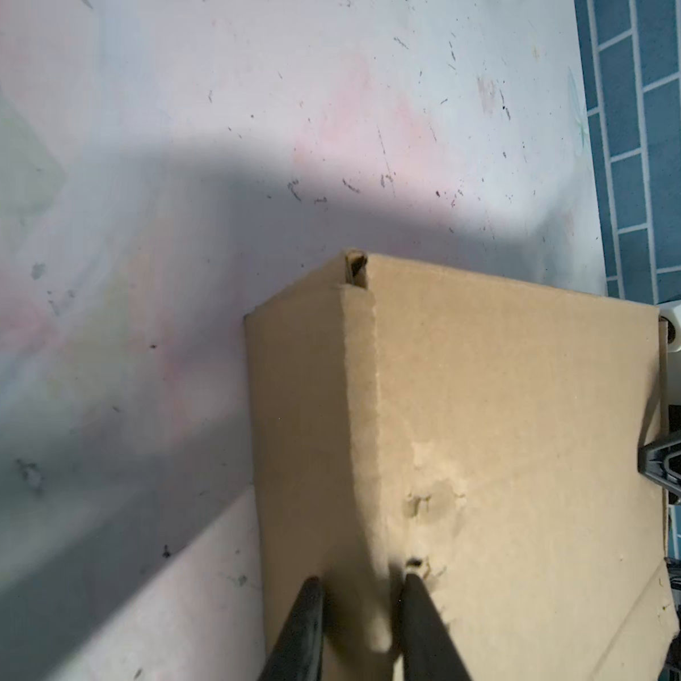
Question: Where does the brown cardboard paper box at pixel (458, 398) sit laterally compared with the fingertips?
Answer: 1.2 in to the right.

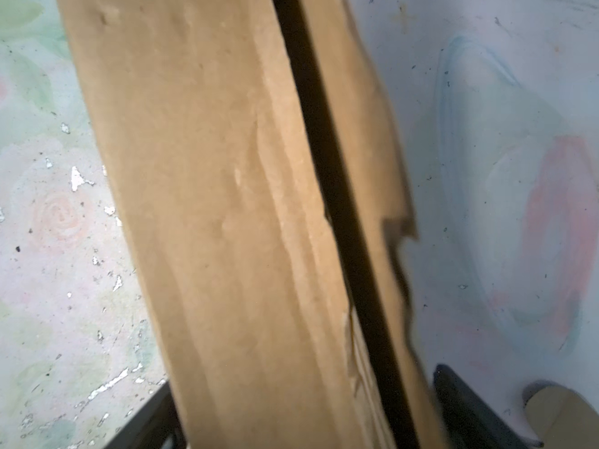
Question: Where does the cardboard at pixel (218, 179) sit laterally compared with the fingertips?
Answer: 0.8 in to the left.

